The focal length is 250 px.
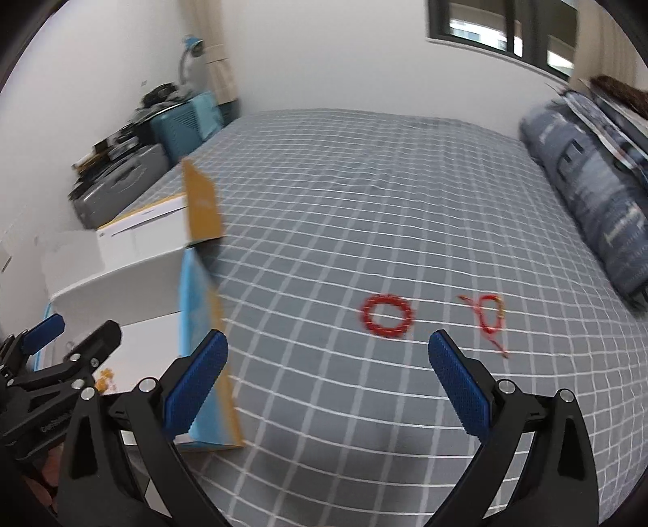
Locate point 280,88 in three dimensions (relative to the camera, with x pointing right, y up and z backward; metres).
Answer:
(-0.249, 0.866, -0.996)

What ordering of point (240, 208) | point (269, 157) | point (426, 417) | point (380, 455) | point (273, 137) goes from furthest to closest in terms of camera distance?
point (273, 137) → point (269, 157) → point (240, 208) → point (426, 417) → point (380, 455)

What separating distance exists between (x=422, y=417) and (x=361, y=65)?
1.197 m

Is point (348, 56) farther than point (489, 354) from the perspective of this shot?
Yes

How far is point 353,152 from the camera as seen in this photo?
0.775m

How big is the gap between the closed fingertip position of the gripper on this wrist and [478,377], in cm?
7.8

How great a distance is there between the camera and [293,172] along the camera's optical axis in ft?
2.286

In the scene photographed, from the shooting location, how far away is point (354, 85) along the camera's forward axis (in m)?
0.904

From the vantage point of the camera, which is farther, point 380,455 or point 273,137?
point 273,137

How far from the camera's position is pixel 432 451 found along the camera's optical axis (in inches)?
8.00

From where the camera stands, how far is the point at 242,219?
1.749 ft

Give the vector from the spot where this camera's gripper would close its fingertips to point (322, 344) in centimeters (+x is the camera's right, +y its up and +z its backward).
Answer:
(-1.2, -6.7, -18.2)

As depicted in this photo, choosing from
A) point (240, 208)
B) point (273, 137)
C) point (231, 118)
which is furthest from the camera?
point (231, 118)

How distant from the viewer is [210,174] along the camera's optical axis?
0.744 meters

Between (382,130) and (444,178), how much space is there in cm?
36.9

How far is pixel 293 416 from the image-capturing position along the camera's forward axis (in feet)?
0.811

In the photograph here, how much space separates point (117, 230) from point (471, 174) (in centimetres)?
98.8

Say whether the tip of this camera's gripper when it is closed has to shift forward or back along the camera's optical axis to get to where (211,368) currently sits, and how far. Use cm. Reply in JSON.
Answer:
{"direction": "back", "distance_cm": 4.0}

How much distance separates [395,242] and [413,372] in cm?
25.1

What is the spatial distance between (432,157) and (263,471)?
883 millimetres

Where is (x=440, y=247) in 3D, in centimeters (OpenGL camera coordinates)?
(20.8, 3.1, -43.9)

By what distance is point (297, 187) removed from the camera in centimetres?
63.0

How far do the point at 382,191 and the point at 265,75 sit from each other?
0.955m

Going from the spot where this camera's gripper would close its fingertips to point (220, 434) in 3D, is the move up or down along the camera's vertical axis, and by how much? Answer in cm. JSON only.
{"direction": "down", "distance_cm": 12.7}

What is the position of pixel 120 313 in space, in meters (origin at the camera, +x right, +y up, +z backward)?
(-0.353, -0.083, -0.301)

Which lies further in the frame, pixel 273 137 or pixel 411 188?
pixel 273 137

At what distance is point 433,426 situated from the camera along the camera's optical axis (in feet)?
0.734
